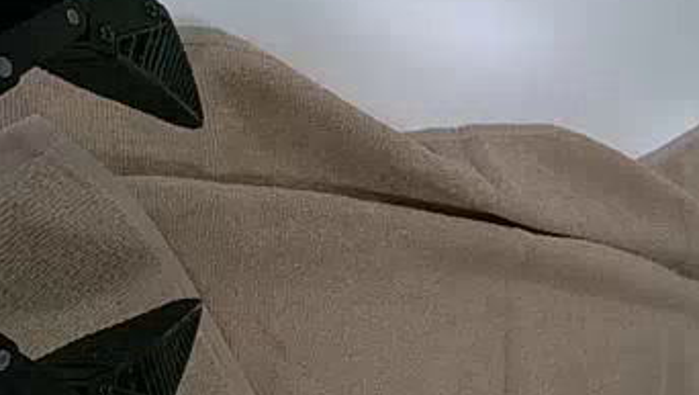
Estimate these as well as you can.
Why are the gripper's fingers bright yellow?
They aren't yellow; the gripper's fingers are black.
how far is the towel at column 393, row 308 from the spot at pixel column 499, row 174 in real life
~124 mm
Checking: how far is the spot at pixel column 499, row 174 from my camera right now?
The depth is 318 mm.
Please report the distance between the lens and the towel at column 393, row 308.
Maybe 287 mm.
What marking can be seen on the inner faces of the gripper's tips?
Fine parallel ridges
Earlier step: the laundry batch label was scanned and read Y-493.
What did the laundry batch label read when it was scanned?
Y-493
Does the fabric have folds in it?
Yes, it does
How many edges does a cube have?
Twelve
